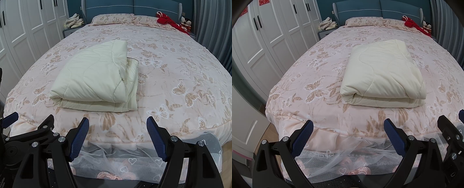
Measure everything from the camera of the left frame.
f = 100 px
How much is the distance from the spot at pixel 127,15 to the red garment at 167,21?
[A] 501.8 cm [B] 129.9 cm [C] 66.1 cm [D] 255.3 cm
C
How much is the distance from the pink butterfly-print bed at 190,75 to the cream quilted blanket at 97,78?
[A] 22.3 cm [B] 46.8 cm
B
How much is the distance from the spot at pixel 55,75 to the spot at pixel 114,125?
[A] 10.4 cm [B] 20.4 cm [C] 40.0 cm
C
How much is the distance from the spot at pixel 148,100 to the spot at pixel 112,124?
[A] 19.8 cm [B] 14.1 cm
B
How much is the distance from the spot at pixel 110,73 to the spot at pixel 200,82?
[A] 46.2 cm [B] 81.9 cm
A
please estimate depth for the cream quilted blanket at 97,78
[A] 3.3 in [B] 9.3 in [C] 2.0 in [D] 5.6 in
B
